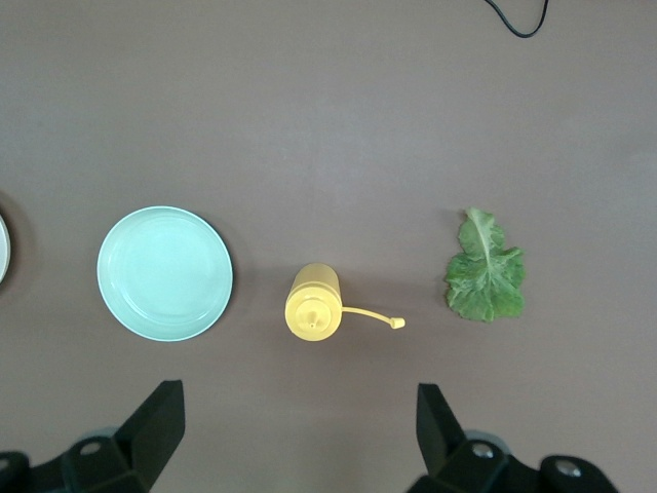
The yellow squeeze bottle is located 26.0 cm from the end effector's fingertips.
